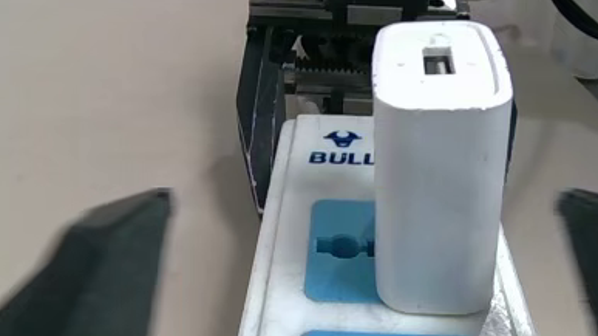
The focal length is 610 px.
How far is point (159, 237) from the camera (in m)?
0.101
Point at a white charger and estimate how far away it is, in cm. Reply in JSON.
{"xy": [441, 82], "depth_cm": 10.2}
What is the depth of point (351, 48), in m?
0.220
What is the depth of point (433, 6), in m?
0.214
